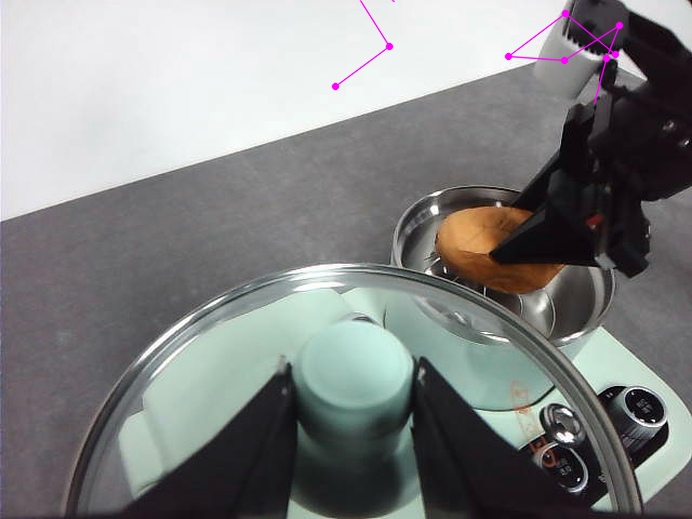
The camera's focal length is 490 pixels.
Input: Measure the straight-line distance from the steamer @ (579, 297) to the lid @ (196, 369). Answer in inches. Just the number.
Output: 11.5
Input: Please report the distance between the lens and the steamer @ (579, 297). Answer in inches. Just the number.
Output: 14.5
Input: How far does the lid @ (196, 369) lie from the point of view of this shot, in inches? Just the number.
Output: 7.3
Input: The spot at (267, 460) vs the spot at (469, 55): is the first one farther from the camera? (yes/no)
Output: no
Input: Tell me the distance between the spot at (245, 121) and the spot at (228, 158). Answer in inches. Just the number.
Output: 2.1
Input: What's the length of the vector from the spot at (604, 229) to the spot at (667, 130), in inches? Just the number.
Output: 2.4
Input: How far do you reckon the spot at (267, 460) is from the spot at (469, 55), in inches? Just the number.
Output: 32.6
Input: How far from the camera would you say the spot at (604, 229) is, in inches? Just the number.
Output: 11.3
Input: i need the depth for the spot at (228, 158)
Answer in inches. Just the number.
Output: 26.0
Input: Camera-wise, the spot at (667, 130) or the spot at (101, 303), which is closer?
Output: spot at (667, 130)
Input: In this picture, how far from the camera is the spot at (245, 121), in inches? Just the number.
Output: 25.8
